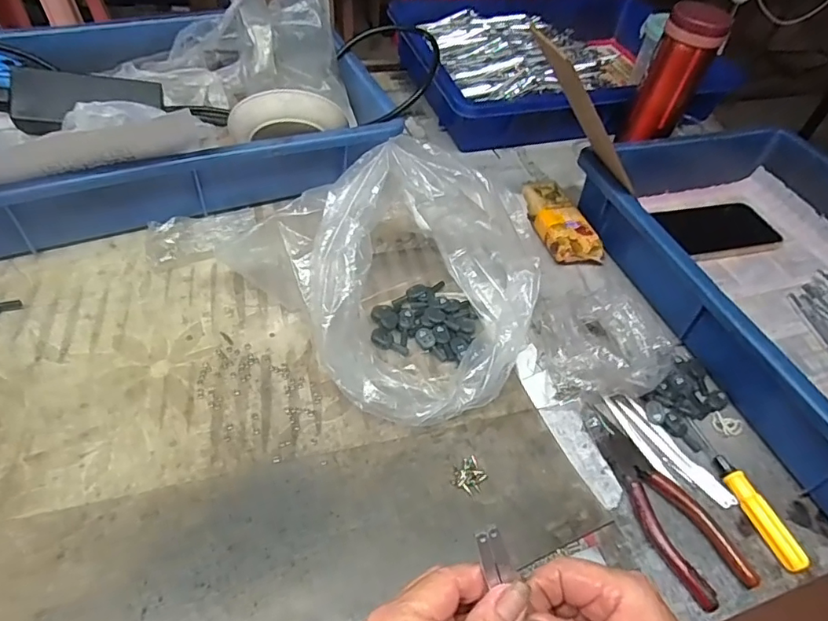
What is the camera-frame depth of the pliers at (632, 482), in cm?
38.2
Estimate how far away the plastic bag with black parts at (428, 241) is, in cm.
43.7
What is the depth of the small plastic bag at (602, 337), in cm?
44.5
